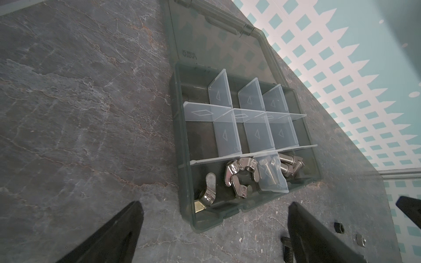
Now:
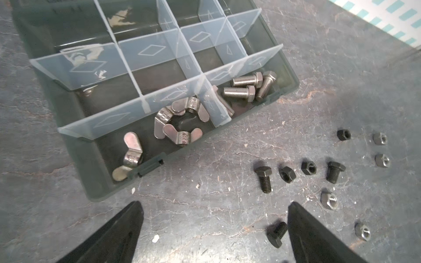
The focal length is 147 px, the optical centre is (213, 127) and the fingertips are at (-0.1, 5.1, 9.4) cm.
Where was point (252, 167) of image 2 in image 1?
[279, 235]
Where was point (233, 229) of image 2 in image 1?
out of view
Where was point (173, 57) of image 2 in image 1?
[243, 121]
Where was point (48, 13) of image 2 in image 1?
[190, 67]
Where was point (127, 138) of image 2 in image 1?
[208, 177]
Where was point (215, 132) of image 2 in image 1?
[273, 197]
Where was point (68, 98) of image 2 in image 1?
[180, 127]
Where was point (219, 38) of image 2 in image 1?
[274, 120]
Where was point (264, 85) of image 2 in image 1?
[296, 167]
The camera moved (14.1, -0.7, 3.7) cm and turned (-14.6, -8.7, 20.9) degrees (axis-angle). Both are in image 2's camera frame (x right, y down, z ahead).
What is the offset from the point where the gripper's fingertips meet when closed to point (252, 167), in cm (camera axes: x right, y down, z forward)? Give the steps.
Match in image 1: (279, 235)
Lens distortion: small
With the camera's turn undone = (279, 235) rotated by (14.6, 8.7, -20.9) degrees = (325, 161)
Shift in x = 325 - 252 = 73 px
Pixels from centre = 325 - 213 = 112 px
Depth = (focal length · move right - pixels from centre · move ahead) / shift = (147 · 14.1 - 112 · 3.7) / 73 = (2072.7 - 414.4) / 73 = 1658.3 / 73 = 22.7 cm
Right of the camera ≈ 6.0 cm
Down from the camera ≈ 5.8 cm
From the fingertips = (right, down, depth) - fingertips = (6.0, 5.8, 22.7) - (-0.1, 5.1, 9.4) = (6.1, 0.7, 13.3) cm
Is that point where the fingertips would close? no
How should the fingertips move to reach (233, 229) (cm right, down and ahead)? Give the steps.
Match in image 1: out of view, so can't triangulate
Depth by eye ≈ 20.2 cm
Right of the camera ≈ 2.8 cm
Down from the camera ≈ 13.1 cm
From the fingertips = (right, down, depth) - fingertips = (2.8, 13.1, 20.2) - (-0.1, 5.1, 9.4) = (2.9, 8.0, 10.8) cm
Is that point where the fingertips would close? no
